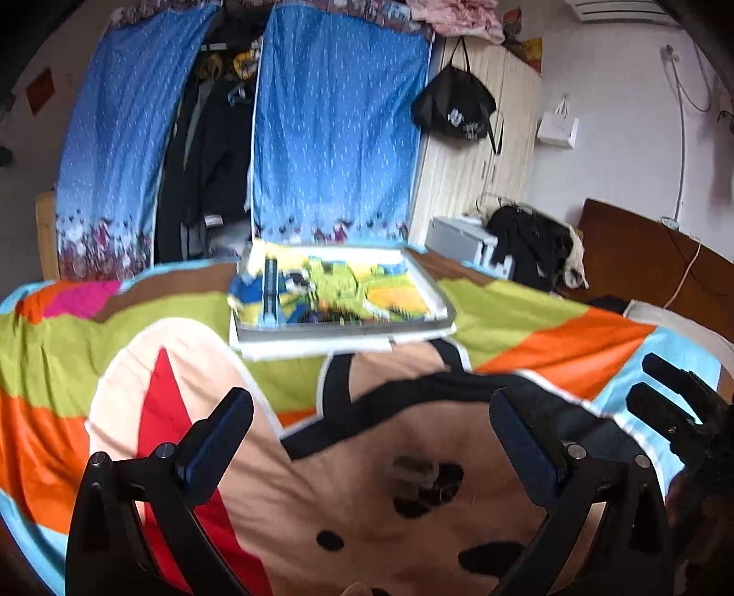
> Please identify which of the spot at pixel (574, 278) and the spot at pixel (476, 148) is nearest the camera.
Comparing the spot at pixel (574, 278) and the spot at pixel (476, 148), the smaller distance from the camera belongs to the spot at pixel (574, 278).
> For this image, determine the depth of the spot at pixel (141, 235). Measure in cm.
The camera sees the spot at pixel (141, 235) at a depth of 79.6 centimetres.
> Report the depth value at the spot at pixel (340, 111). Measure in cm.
In camera coordinates, the spot at pixel (340, 111) has a depth of 87.7 centimetres.
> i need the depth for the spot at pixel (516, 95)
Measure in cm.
By my estimate, the spot at pixel (516, 95) is 99.7 centimetres from the camera.
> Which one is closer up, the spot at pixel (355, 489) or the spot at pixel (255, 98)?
Looking at the spot at pixel (355, 489) and the spot at pixel (255, 98), what sits nearer the lens is the spot at pixel (355, 489).
